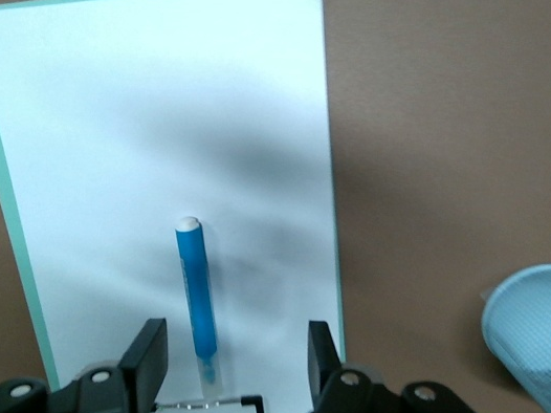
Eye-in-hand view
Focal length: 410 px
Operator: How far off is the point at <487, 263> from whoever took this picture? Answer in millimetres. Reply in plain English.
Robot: The camera sees the point at <487, 263> at a depth of 276 millimetres.
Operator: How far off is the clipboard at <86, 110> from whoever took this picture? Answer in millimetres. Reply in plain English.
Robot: The camera sees the clipboard at <86, 110> at a depth of 250 millimetres.
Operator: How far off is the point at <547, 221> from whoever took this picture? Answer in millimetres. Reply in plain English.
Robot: The camera sees the point at <547, 221> at a depth of 268 millimetres.
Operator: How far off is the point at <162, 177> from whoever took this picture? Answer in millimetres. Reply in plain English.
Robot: The camera sees the point at <162, 177> at a depth of 261 millimetres.
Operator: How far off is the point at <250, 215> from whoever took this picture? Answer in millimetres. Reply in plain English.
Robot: The camera sees the point at <250, 215> at a depth of 267 millimetres.
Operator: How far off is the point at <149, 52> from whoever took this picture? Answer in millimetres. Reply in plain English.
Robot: The camera sees the point at <149, 52> at a depth of 241 millimetres.
